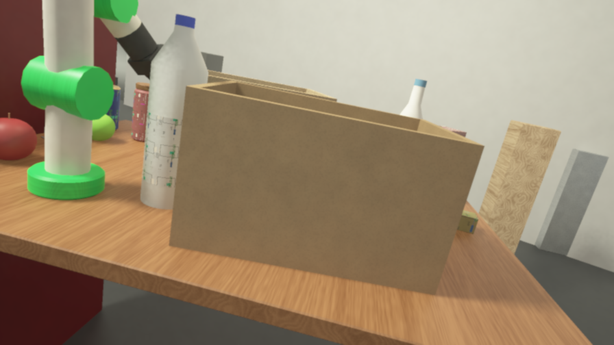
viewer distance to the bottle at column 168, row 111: 22.7 inches
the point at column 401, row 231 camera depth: 19.7 inches
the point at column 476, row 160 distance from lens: 18.6 inches
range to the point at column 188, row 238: 20.0 inches
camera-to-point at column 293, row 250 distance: 20.1 inches
